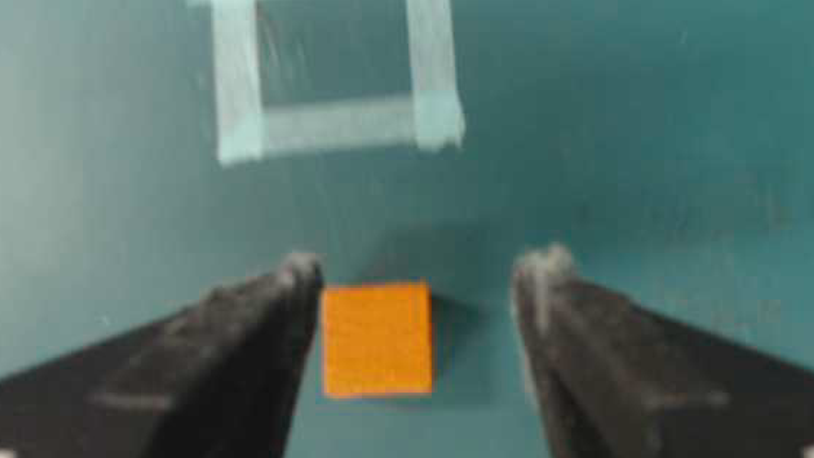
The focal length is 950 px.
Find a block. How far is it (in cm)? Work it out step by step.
Location: (375, 324)
Edge pixels: (375, 285), (379, 395)
Size in the image = sqrt((379 - 375)^2 + (395 - 285)^2) = 110 px
True size ≈ 2.5 cm
Distance = focal length * true size / size in the image = 950 * 2.5 / 110 = 21.6 cm
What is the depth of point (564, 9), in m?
0.256
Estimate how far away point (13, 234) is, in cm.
24.8
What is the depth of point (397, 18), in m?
0.256
